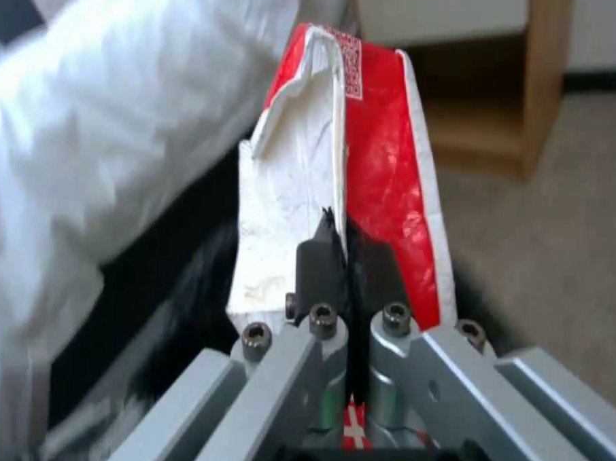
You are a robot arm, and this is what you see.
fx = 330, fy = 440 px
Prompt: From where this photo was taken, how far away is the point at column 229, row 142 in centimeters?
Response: 66.3 cm.

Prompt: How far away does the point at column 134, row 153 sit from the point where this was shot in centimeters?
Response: 52.4 cm.

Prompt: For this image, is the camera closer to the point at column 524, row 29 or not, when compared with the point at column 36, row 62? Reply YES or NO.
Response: NO.

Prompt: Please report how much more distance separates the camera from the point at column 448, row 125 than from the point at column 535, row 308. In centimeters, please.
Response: 30.8 cm.

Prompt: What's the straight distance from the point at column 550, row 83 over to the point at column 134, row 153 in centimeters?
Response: 90.1 cm.

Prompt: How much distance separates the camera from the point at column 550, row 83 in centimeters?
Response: 77.9 cm.

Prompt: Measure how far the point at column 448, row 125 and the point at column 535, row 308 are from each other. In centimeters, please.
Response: 44.3 cm.

